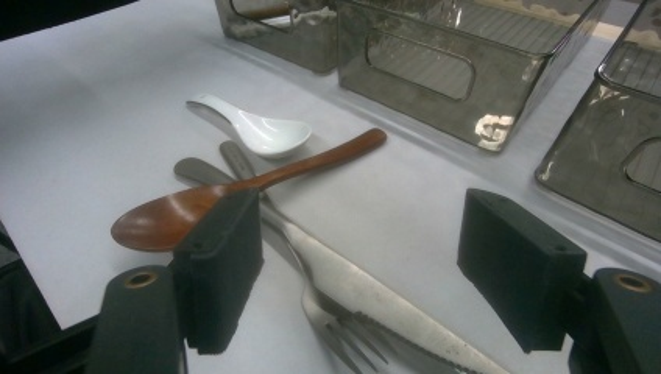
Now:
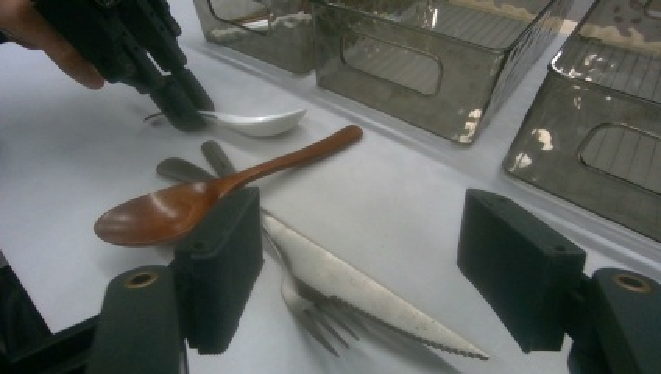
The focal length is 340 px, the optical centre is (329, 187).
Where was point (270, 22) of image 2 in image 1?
[292, 19]
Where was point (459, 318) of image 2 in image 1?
[490, 340]
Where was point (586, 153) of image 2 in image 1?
[631, 167]
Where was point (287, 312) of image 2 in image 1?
[308, 326]
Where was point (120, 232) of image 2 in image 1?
[138, 237]
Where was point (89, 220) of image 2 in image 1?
[106, 222]
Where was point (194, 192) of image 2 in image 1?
[212, 195]
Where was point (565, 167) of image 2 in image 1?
[605, 181]
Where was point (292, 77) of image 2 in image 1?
[312, 76]
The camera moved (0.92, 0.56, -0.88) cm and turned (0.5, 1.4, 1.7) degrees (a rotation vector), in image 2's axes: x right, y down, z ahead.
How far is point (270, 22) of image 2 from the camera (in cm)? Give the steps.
Same point in image 1: (292, 19)
Lens distortion: small
With the camera's turn undone = (292, 19) rotated by (-0.5, -1.4, -1.7) degrees = (279, 23)
Parallax in x = 279 - 270 = 9 px, too small to triangulate
Estimated depth ≈ 30.3 cm
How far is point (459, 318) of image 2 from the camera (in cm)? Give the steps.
Same point in image 1: (490, 340)
Lens distortion: small
With the camera's turn undone = (490, 340) rotated by (-0.5, -1.4, -1.7) degrees = (485, 337)
Parallax in x = 485 - 459 = 26 px
Pixels from centre = 485 - 329 = 156 px
Depth = (focal length * move right - pixels from centre * move ahead) / parallax = (340 * 0.92 - 156 * (-0.88)) / 26 = (312.8 - (-137.28)) / 26 = 450.08 / 26 = 17.3 cm
